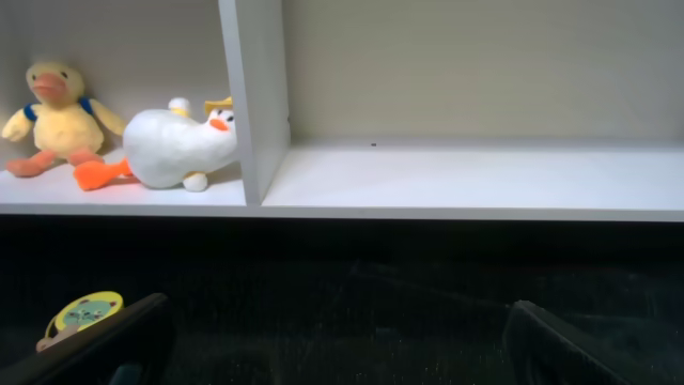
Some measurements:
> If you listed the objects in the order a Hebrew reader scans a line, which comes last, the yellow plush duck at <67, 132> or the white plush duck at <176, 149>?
The yellow plush duck
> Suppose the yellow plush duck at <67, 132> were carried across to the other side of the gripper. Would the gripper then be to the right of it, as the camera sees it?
No
